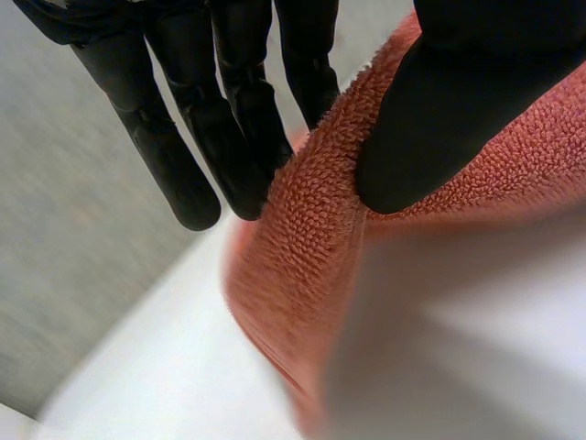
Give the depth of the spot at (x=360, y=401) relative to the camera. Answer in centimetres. 17.2 centimetres
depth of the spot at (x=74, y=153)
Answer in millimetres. 502 millimetres
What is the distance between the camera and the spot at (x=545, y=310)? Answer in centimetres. 14.7 centimetres
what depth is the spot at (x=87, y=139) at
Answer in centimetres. 50.7 centimetres
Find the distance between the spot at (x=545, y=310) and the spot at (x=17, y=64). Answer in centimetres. 61.0 centimetres
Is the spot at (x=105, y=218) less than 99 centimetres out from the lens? Yes
